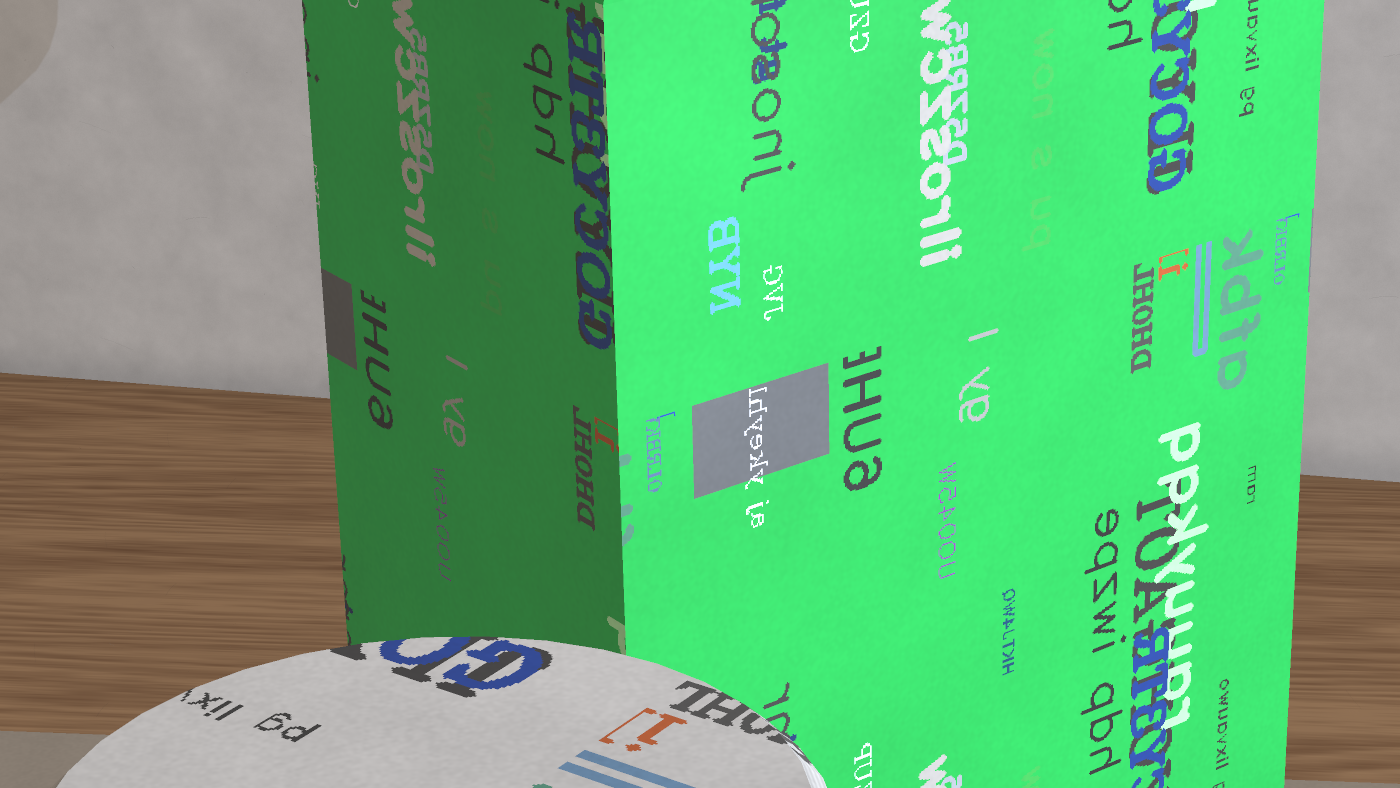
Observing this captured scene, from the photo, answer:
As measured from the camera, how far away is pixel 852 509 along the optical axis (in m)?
0.39

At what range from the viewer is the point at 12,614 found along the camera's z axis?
2.60 meters

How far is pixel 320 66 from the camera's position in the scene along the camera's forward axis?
0.40m

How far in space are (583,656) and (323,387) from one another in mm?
2660

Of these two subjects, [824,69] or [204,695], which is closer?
[204,695]

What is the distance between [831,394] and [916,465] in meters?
0.02

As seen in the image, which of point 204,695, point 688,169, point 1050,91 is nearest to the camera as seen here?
point 204,695

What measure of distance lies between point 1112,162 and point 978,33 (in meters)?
0.03

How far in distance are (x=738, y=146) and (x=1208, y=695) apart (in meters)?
0.12

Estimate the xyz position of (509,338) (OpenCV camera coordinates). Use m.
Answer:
(-0.021, -0.006, 0.382)

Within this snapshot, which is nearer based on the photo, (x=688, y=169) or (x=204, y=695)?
(x=204, y=695)

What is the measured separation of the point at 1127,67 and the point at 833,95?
44 millimetres

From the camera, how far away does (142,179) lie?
292.7 cm

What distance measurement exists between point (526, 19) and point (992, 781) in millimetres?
118

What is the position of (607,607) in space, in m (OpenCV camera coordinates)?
(-0.010, 0.023, 0.379)

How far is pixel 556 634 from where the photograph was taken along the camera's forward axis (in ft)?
1.28

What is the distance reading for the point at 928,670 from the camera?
0.41m

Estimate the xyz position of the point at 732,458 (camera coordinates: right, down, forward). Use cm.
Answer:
(0.4, 0.7, 37.9)

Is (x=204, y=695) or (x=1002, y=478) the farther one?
(x=1002, y=478)

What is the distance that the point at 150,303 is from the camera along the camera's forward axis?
2973 mm

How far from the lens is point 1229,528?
434 mm

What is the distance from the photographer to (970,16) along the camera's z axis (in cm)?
38.0

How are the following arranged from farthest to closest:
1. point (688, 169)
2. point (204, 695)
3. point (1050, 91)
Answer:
point (1050, 91)
point (688, 169)
point (204, 695)
